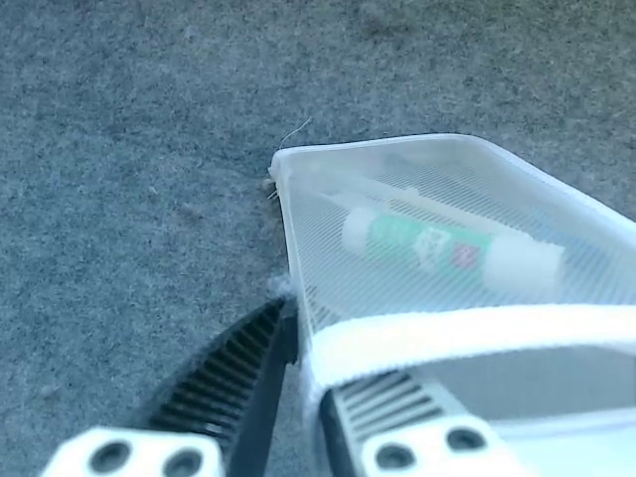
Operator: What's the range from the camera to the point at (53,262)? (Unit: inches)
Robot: ~11.7 inches
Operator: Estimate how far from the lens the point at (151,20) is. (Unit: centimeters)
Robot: ~32.9 centimeters
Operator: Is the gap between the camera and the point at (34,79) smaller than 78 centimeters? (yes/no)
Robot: yes
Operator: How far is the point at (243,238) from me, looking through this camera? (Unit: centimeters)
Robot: ~29.5 centimeters
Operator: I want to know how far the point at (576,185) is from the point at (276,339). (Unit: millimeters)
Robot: ~259 millimeters
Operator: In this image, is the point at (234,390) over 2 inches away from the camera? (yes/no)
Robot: yes
